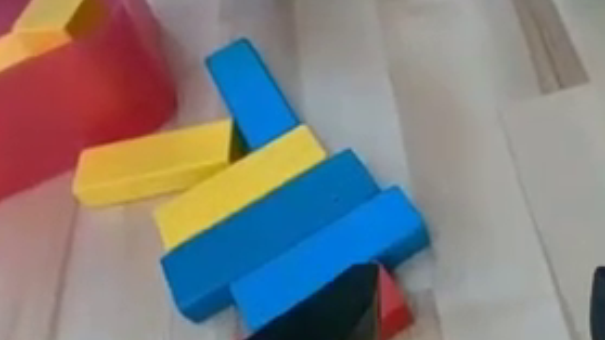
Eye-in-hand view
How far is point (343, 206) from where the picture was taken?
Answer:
About 282 millimeters
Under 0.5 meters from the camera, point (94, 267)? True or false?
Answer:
True
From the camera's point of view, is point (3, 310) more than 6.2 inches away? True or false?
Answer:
True
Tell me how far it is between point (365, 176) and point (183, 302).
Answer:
About 86 millimeters
